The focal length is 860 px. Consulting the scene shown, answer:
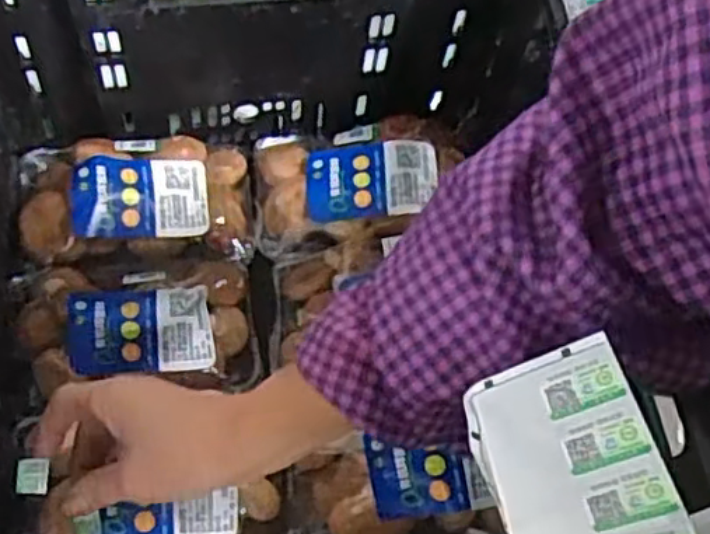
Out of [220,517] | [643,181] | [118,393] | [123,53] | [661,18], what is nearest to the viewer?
[661,18]

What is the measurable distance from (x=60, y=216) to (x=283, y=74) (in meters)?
0.20

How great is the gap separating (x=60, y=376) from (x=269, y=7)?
0.961ft

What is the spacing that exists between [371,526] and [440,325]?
212 millimetres

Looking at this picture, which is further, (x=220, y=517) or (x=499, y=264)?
(x=220, y=517)

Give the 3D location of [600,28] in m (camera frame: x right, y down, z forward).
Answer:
(0.090, -0.088, 0.333)

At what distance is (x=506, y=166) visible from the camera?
1.227ft

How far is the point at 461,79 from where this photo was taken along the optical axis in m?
0.71

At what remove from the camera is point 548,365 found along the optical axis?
0.979 ft

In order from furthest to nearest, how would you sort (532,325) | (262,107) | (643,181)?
(262,107) > (532,325) > (643,181)

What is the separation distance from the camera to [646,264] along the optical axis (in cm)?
34.5

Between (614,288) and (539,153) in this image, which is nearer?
(614,288)

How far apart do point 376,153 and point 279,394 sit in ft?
0.99

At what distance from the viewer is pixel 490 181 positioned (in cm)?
37.1

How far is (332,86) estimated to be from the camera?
2.253 feet

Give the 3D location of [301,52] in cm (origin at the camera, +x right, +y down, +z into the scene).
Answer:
(-4.0, -15.8, 64.8)

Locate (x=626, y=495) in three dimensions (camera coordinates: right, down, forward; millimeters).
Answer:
(83, 70, 266)

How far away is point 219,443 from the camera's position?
42.9 centimetres

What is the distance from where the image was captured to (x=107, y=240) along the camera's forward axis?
2.108 ft

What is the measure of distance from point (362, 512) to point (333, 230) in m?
0.23

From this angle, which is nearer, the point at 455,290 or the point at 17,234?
the point at 455,290

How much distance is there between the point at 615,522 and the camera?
26.2cm

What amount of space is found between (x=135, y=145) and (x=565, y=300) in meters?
0.43
